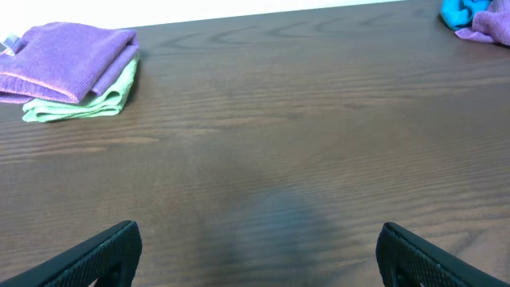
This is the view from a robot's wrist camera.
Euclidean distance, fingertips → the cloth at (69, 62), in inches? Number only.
14.1
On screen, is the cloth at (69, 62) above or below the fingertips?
above
